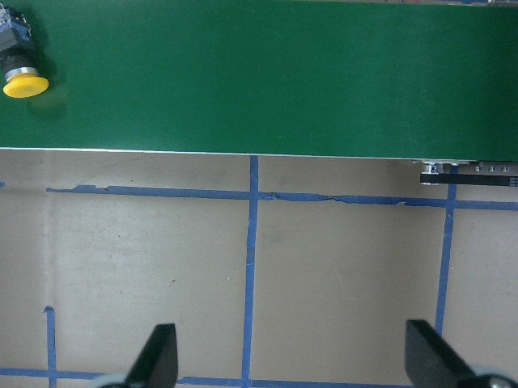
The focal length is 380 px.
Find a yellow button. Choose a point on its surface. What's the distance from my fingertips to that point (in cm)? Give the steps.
Where the fingertips would meet: pixel (288, 330), depth ≈ 16.0 cm
Yellow button: pixel (24, 85), depth ≈ 34.8 cm
Ahead = object depth - fingertip depth = 34.8 - 16.0 = 18.8 cm
Right of the fingertips ≈ -23.1 cm
Down from the fingertips ≈ -16.0 cm
Distance = √(ahead² + right² + down²) = √(18.8² + (-23.1)² + (-16.0)²) = 33.8 cm
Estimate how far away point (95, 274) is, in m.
0.465
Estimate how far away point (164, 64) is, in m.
0.366
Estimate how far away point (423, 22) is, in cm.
36.1
